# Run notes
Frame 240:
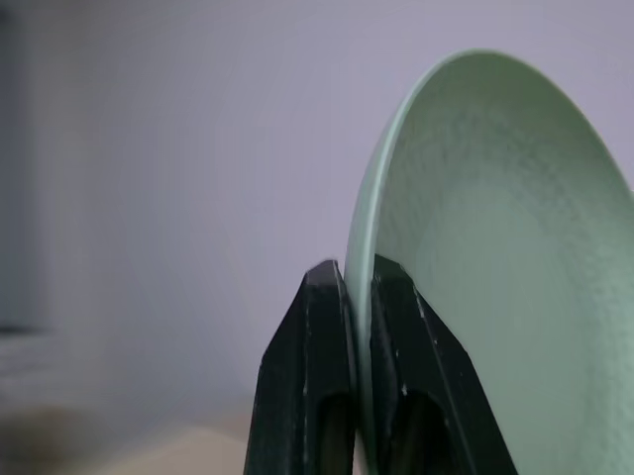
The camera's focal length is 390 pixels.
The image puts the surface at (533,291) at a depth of 15.7 centimetres.
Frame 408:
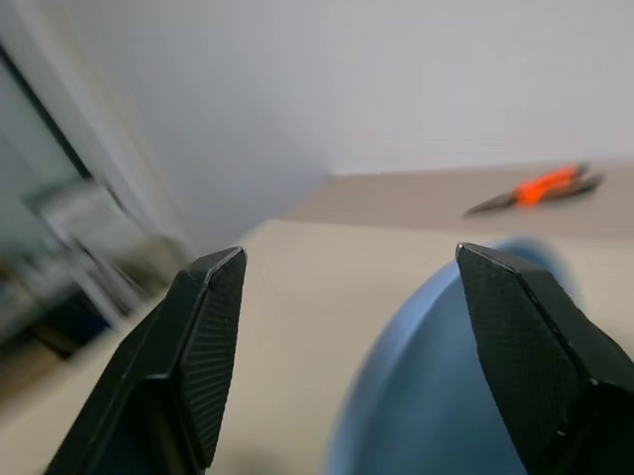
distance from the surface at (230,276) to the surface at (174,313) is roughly 1.9 centimetres
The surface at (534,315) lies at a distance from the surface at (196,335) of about 5.6 centimetres.
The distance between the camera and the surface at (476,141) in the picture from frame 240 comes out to 14.1 centimetres.
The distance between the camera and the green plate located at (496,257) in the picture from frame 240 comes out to 14.6 centimetres.
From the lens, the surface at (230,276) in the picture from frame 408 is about 8.3 centimetres away.
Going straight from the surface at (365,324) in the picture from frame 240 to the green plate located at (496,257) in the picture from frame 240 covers 9.5 centimetres.
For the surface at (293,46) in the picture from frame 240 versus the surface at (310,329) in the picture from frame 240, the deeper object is the surface at (293,46) in the picture from frame 240.
